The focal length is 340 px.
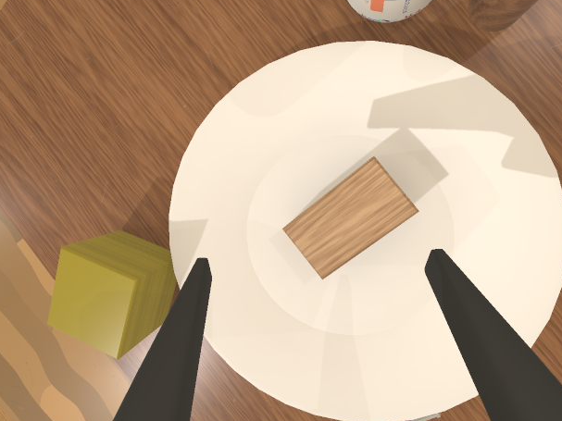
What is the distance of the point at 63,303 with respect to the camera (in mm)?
200

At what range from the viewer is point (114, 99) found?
0.758 ft

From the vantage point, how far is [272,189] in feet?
0.69

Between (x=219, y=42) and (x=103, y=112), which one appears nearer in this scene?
(x=219, y=42)

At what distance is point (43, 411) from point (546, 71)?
42.6cm

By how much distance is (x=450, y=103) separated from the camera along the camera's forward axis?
0.558 ft

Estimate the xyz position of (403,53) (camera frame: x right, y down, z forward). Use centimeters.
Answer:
(6.0, -7.7, 16.8)

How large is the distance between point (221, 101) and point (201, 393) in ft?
0.66

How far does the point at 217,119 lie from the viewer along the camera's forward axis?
196 millimetres

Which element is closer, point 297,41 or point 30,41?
point 297,41

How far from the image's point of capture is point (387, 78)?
17.5 cm

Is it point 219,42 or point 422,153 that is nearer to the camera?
point 422,153

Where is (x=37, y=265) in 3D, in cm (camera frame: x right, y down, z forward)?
(-19.2, 4.3, 26.9)

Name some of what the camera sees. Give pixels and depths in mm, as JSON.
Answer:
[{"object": "plate", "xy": [384, 295], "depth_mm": 202}, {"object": "block", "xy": [350, 218], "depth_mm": 175}]

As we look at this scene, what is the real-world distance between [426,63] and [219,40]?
12.0 cm

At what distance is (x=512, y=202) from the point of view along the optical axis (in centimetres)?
17.1

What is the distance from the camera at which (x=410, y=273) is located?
0.647 ft

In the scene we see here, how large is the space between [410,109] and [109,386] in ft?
0.95
